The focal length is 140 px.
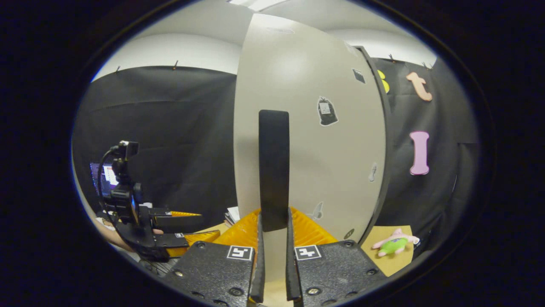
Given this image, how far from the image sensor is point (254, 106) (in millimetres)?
133

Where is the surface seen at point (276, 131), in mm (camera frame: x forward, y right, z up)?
(122, 3, 27)

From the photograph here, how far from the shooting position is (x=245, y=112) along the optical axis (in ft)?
0.429

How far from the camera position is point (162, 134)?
729 mm

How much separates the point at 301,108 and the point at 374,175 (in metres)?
0.220

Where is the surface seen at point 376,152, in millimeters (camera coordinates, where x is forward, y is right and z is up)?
(221, 210, 10)

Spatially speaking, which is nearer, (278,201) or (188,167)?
(278,201)

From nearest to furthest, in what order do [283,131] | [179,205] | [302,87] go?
[283,131] → [302,87] → [179,205]

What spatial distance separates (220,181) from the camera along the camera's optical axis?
99.2 centimetres

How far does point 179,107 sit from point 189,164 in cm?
51.0

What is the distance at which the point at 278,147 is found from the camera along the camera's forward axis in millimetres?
125

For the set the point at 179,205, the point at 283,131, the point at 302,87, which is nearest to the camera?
the point at 283,131

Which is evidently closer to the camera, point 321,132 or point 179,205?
point 321,132

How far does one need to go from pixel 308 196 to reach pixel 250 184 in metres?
0.082

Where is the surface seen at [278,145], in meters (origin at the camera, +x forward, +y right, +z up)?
(0.124, 0.004, 0.012)

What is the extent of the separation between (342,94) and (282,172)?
0.170 m

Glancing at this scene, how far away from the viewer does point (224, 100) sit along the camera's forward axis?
3.190 ft

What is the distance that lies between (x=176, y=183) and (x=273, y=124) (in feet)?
3.610

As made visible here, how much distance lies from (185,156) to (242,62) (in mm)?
1009

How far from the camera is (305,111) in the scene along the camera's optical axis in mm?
156

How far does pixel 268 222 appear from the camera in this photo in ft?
0.438

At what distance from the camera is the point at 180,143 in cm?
84.7

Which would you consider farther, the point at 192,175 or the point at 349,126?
the point at 192,175
